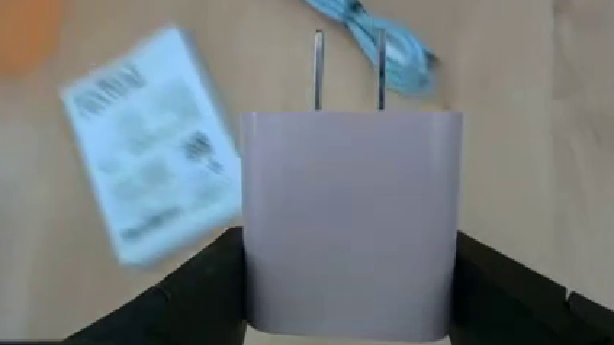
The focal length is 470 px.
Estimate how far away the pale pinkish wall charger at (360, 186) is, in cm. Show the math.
True span ≈ 4.1 cm
Edges: (243, 181), (457, 191)
Span in pixels = √((457 - 243)² + (191 - 181)²) = 214 px
Distance = focal length × true span / span in pixels = 470 × 4.1 / 214 = 9.0 cm
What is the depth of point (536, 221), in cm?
21.6
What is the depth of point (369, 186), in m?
0.086
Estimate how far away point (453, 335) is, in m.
0.095
